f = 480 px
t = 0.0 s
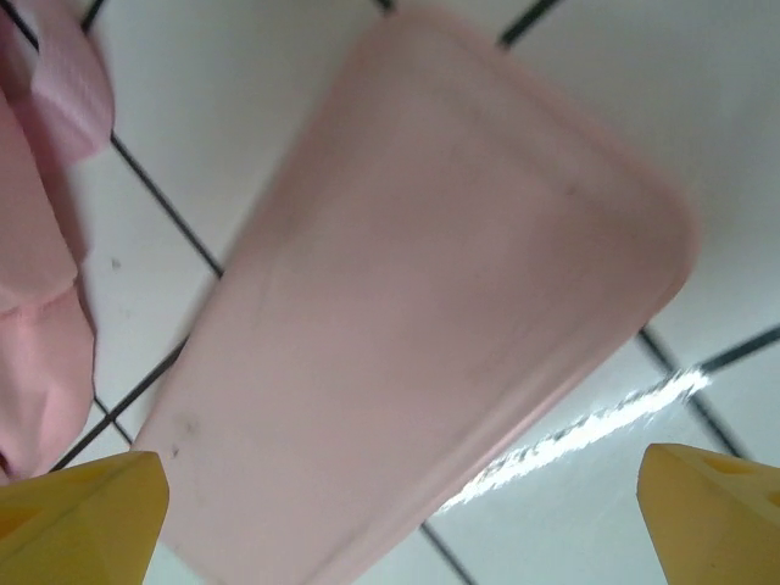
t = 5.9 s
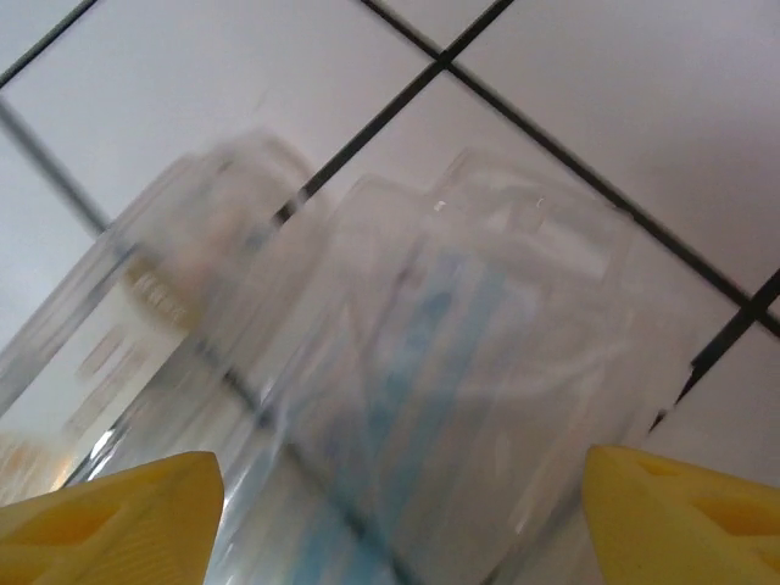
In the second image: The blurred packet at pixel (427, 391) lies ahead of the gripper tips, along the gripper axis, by 1 inch.
